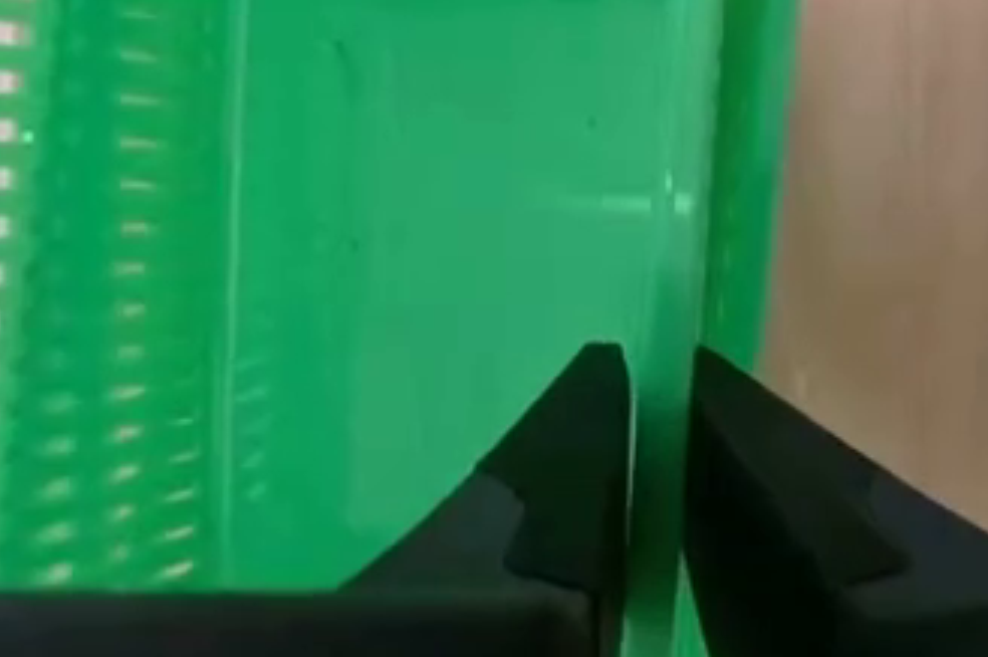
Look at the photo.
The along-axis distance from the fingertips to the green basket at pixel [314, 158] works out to 7.5 cm.
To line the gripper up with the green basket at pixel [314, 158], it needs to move 5.5 cm to the left.
